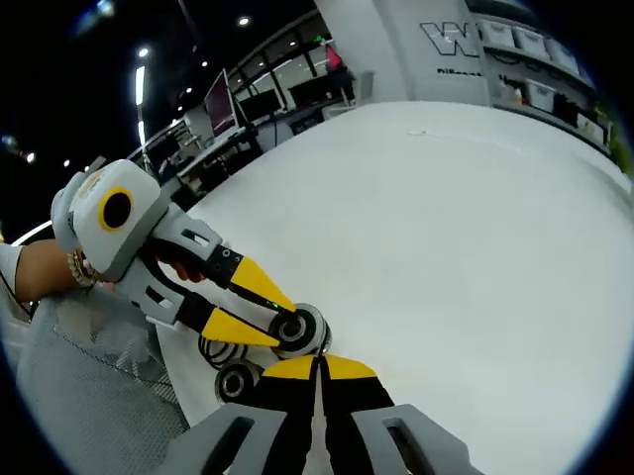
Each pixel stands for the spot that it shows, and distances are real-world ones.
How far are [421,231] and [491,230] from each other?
0.244ft

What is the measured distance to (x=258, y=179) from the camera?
1.418ft

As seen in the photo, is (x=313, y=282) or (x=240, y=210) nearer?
(x=313, y=282)

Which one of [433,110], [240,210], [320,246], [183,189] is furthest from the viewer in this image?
[183,189]

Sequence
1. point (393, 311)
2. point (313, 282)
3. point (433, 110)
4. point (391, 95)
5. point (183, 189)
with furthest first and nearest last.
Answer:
point (183, 189) > point (391, 95) > point (433, 110) > point (313, 282) > point (393, 311)

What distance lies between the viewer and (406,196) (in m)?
0.223

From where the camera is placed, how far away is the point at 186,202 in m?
3.102

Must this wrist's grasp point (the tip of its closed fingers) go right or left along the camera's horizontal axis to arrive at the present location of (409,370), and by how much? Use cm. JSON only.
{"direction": "right", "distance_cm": 5.0}

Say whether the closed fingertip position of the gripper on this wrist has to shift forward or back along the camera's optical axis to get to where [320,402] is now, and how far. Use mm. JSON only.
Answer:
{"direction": "back", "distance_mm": 19}

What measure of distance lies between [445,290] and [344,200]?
0.165 metres

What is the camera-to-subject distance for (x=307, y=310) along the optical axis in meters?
0.135

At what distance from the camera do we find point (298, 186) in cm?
32.8

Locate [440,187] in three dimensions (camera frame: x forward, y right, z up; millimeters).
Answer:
(215, 145, 77)

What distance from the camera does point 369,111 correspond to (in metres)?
0.684

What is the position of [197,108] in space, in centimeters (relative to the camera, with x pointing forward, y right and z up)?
(374.4, -311.7, 365.6)

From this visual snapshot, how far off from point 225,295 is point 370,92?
2094mm

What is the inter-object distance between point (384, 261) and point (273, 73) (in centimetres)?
440.3

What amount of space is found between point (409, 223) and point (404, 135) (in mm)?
304

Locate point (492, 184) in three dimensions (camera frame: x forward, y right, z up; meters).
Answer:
(0.189, 0.219, 0.085)

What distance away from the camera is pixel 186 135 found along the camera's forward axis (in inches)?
156.06

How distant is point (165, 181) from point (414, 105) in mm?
3811

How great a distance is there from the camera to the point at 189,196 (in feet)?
10.163

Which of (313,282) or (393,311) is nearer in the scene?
(393,311)

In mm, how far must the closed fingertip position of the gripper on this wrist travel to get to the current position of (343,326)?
22

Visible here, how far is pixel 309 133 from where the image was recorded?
633 mm

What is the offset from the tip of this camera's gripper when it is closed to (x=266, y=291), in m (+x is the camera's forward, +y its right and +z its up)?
(0.004, -0.038, 0.036)
